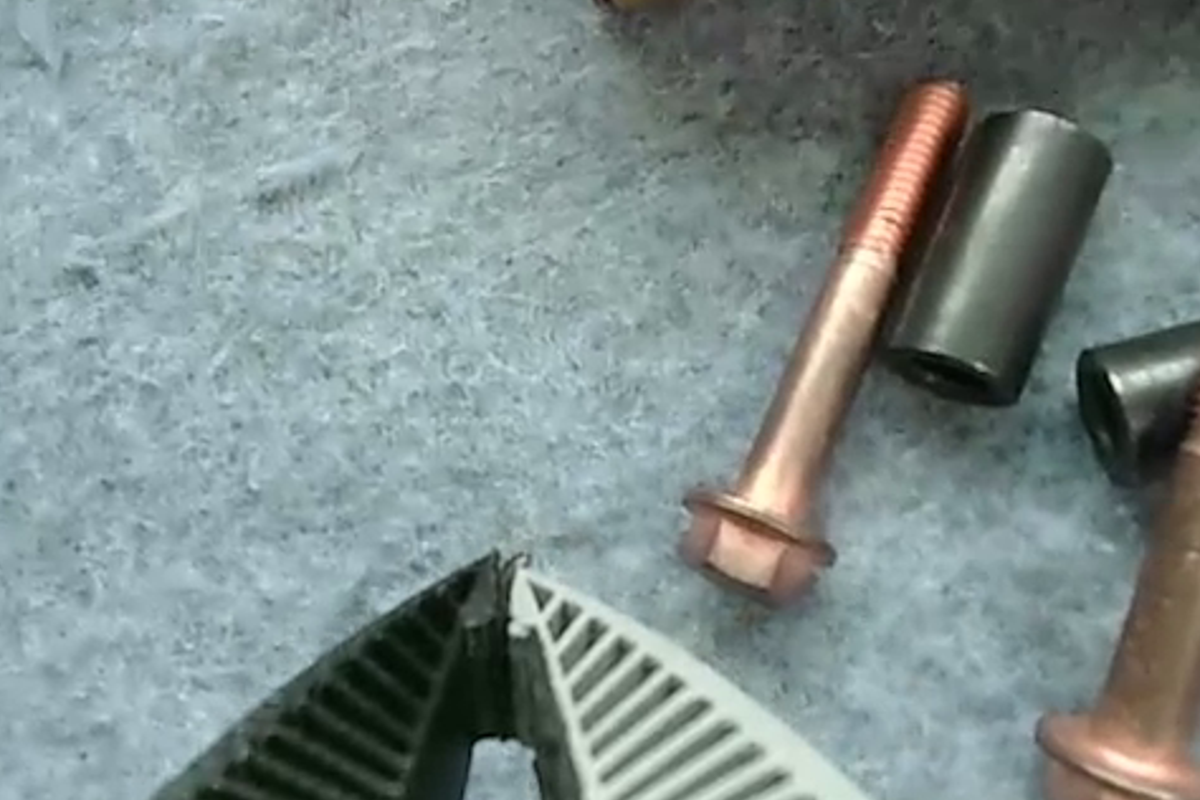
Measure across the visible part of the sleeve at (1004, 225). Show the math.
True size ~ 3.8 cm
Edges: (935, 394), (1051, 113)
Apparent size = sqrt((1051 - 935)**2 + (394 - 113)**2) = 304 px
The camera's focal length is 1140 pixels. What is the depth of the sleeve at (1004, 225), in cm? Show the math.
Depth = focal length * true size / apparent size = 1140 * 3.8 / 304 = 14.2 cm
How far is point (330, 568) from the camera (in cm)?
16.7
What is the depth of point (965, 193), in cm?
14.4
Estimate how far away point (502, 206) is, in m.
0.173
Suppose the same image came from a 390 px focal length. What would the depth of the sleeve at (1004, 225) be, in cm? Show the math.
Depth = focal length * true size / apparent size = 390 * 3.8 / 304 = 4.9 cm
